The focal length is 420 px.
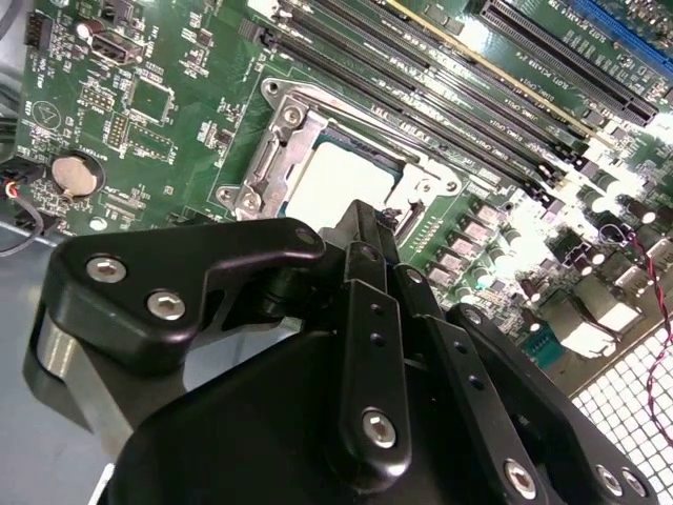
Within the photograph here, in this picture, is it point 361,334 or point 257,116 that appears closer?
point 361,334

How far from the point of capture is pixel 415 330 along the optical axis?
0.10 metres

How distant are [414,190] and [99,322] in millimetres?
156

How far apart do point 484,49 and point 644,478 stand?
0.505ft

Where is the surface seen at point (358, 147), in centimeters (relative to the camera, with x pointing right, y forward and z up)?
(1.0, 18.7, 4.6)

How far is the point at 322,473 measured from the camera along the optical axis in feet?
0.20

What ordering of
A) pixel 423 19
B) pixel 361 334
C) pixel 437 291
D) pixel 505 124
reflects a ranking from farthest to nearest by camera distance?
1. pixel 437 291
2. pixel 505 124
3. pixel 423 19
4. pixel 361 334

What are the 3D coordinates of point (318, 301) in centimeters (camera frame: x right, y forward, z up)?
(-0.5, 11.2, -1.4)

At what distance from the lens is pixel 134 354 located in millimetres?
66

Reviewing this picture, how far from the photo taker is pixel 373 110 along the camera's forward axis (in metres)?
0.18

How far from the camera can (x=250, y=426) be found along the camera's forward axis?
0.06 m

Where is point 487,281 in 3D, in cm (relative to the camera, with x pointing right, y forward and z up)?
(8.1, 22.0, -1.6)

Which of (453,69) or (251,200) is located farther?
(251,200)

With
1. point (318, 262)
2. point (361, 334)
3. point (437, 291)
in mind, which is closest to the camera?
point (361, 334)

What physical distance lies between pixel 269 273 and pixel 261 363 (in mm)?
32

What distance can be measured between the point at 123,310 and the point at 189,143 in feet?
0.47

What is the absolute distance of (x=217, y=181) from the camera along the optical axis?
0.20 m

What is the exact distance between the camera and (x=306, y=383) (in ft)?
0.24

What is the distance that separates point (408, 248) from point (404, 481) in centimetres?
16.1

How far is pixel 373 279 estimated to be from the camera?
0.359 ft

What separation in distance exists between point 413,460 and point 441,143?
15.0 centimetres

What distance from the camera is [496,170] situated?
192mm

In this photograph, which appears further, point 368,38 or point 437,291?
point 437,291
